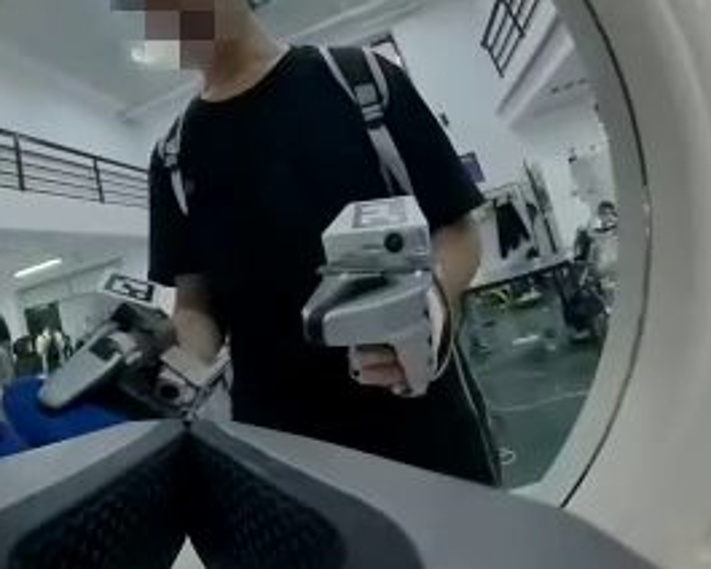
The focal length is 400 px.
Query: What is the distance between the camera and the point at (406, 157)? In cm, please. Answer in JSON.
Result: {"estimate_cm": 58.5}
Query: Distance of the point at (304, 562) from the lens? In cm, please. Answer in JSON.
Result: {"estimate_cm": 7.4}
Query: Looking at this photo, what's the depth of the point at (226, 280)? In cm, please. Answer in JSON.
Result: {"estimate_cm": 58.0}
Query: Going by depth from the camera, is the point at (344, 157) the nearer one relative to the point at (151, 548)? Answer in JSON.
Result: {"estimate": false}
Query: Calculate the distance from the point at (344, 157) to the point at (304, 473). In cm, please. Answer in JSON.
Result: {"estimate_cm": 52.7}
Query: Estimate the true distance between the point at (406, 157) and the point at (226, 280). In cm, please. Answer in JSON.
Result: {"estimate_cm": 31.5}
